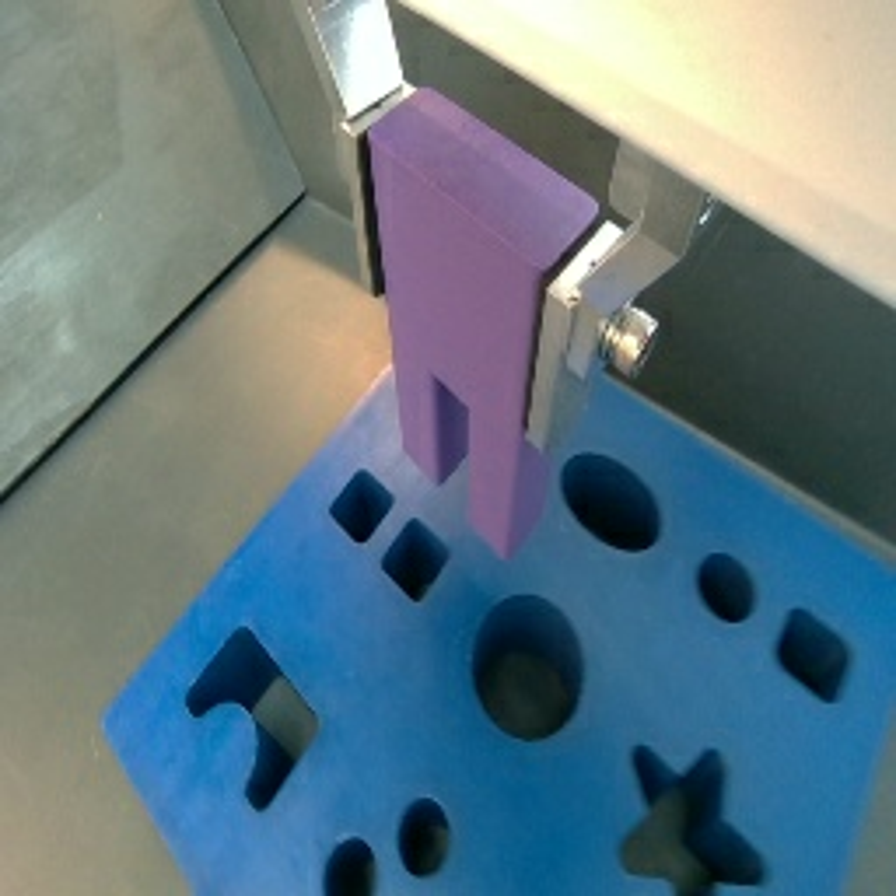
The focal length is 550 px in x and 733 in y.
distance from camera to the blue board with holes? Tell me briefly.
Somewhere near 20.0 centimeters.
